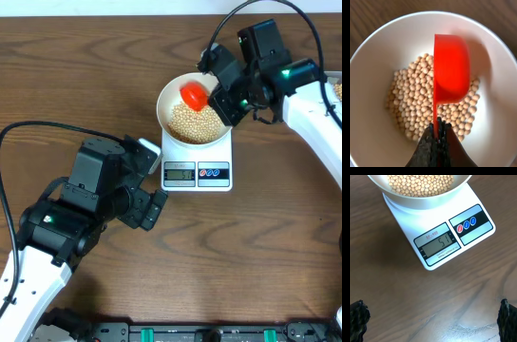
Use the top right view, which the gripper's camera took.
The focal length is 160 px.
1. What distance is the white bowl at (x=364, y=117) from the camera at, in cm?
Approx. 16.5 cm
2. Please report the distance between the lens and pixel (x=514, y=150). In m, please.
Approx. 0.119 m
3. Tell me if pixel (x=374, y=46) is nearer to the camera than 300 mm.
Yes
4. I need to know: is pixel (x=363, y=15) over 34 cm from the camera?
No
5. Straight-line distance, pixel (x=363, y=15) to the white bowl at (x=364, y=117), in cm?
Approx. 19.5 cm
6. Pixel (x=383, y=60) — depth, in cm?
Approx. 17.5 cm
